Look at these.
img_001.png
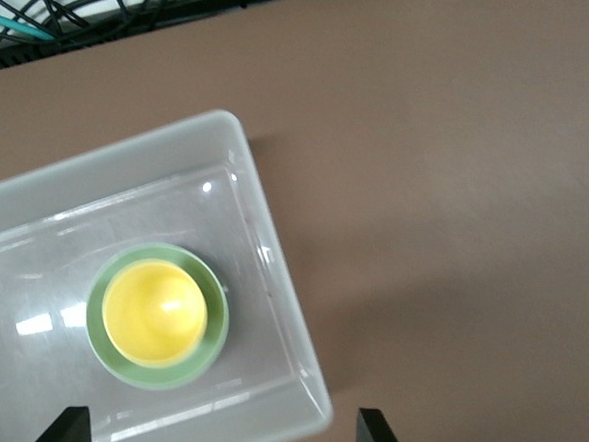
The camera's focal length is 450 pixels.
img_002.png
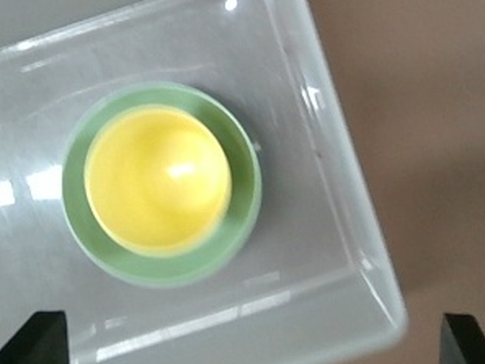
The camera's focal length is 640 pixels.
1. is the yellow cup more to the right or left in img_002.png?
left
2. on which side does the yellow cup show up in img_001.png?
left
